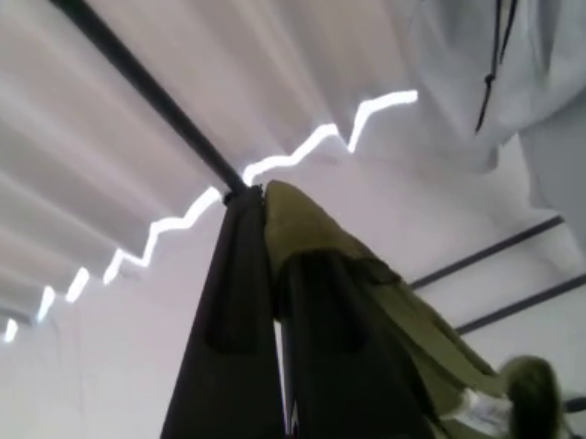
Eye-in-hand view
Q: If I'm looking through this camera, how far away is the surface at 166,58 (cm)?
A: 106.3 cm
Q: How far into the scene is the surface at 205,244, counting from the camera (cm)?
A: 148.2 cm
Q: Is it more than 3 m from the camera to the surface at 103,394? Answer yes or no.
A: no
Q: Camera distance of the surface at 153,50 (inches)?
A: 40.4 in
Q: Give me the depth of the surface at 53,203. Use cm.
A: 125.4 cm
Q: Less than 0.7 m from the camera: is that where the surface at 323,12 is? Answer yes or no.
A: no
